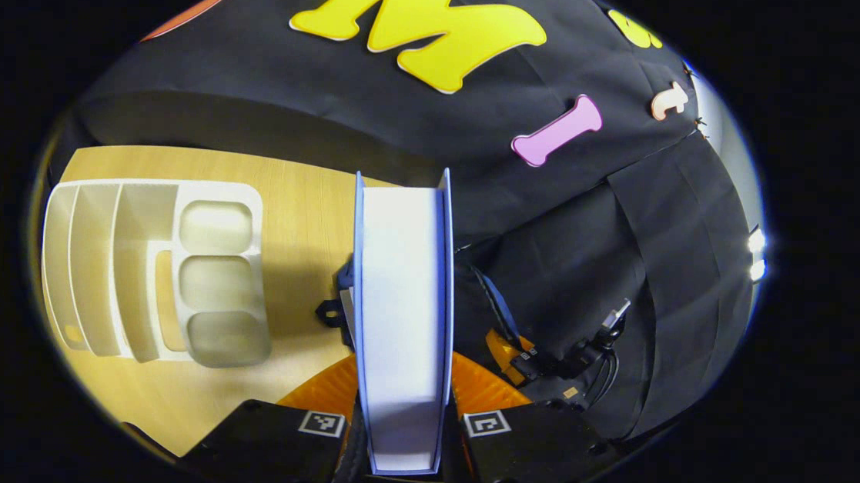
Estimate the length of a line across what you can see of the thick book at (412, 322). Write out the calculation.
Real span ≈ 4.3 cm
Edge pixels: (351, 323), (452, 322)
Span in pixels = √((452 − 351)² + (323 − 322)²) = 101 px
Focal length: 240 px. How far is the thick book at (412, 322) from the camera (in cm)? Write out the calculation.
Depth = focal length × real span ÷ span in pixels = 240 × 4.3 ÷ 101 = 10.2 cm
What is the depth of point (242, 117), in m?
0.309
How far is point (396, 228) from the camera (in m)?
0.106
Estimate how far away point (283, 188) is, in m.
0.465
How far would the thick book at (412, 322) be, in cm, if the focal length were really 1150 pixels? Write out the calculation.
Depth = focal length × real span ÷ span in pixels = 1150 × 4.3 ÷ 101 = 49.0 cm
